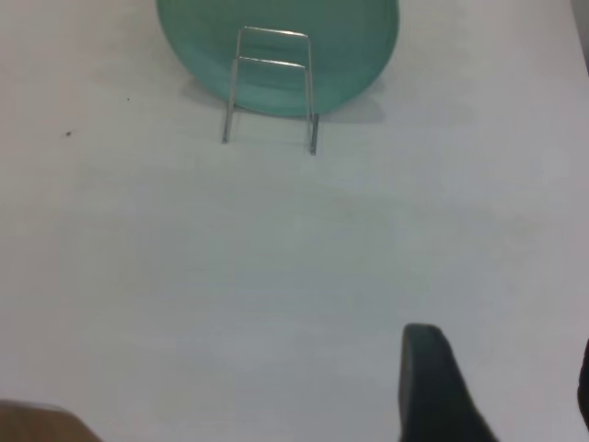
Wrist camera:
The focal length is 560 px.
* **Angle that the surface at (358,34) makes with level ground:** 76 degrees
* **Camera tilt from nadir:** 31 degrees
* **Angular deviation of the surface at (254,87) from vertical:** 36 degrees
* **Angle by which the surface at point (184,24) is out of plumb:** 9 degrees
